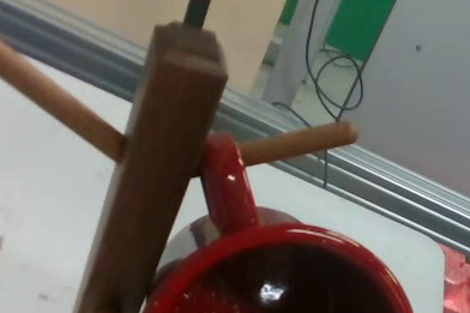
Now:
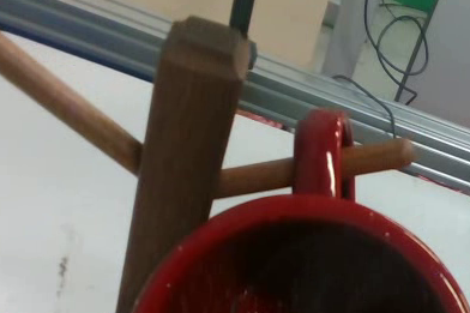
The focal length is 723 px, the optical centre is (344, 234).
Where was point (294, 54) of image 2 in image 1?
[236, 78]
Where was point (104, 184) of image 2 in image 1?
[45, 173]
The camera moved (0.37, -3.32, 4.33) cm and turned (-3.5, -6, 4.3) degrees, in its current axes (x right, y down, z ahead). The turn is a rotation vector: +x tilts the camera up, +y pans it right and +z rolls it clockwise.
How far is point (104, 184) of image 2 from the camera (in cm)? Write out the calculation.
In image 1: (45, 173)
Lens distortion: small
Corrected for the turn = (45, 173) rotated by (3.5, 6, -4.3) degrees = (124, 151)
Disparity in y = 151 − 184 = -33 px
Pixels from centre = 151 − 234 = -83 px
Depth = (focal length × move down − pixels from centre × move ahead) / disparity = (723 × (-3.32) − (-83) × 4.33) / (-33) = (-2400.36 − (-359.39)) / (-33) = -2040.97 / (-33) = 61.8 cm
